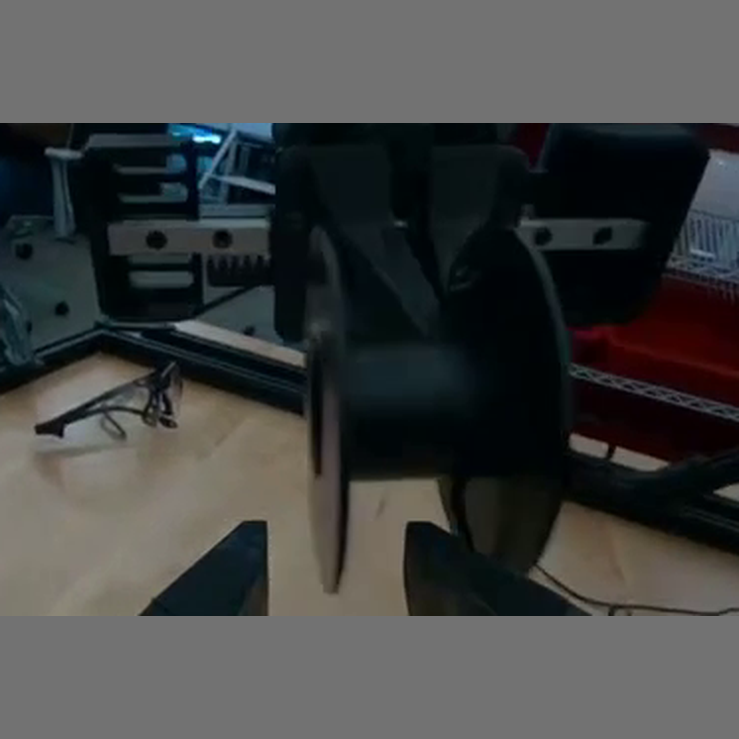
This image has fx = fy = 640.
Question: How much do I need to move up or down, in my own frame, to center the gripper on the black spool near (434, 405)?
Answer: Up by 2 centimeters.

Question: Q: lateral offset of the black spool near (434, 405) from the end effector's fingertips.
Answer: Right by 2 centimeters.

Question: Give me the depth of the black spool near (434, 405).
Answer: 11 centimeters.

